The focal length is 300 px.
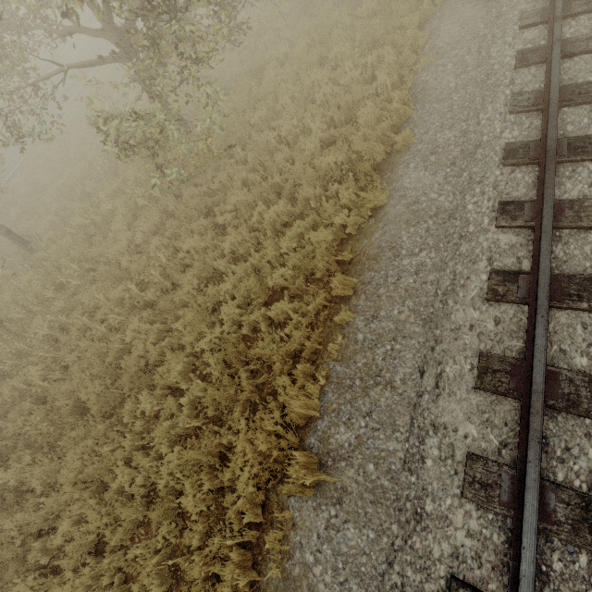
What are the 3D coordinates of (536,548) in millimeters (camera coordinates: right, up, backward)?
(1916, -2004, -2354)

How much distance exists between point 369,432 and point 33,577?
573cm

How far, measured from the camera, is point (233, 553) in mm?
3738

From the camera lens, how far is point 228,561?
366 centimetres

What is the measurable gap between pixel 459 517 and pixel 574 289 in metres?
2.60

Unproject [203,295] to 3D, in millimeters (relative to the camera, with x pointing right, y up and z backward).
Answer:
(-2021, 10, -6434)

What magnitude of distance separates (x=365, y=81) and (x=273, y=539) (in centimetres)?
918

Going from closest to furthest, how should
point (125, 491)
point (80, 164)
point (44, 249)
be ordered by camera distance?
point (125, 491) → point (44, 249) → point (80, 164)

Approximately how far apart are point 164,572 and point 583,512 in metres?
5.07

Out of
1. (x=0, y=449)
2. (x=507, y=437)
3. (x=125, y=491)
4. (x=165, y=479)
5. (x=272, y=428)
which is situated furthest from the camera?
(x=0, y=449)

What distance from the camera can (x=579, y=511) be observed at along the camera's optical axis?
2459mm

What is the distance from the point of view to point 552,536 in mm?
2461

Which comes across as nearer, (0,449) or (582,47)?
(582,47)

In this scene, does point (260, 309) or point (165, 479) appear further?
point (260, 309)

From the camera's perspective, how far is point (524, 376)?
2.97m

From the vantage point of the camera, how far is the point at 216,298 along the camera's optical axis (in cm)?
602

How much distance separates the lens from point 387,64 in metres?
6.55

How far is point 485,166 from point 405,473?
4213 millimetres

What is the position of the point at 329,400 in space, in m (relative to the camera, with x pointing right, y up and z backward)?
(0.45, -1.41, -3.98)

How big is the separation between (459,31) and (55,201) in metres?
13.9

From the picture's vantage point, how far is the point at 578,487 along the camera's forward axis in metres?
2.55

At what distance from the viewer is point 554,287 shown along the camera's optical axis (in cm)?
321
